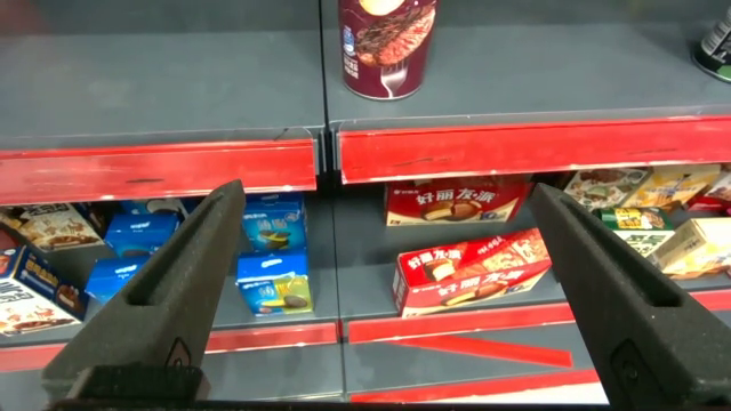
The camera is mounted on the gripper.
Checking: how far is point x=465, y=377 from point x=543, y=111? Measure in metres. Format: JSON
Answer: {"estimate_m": 0.676}
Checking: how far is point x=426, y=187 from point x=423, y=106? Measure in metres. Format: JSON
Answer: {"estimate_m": 0.294}
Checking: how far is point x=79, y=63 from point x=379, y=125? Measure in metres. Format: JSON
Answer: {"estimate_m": 0.260}
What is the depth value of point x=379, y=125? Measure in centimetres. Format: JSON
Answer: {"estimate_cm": 26.6}
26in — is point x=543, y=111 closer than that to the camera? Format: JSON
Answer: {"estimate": true}
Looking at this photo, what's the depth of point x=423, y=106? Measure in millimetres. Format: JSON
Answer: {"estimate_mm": 274}
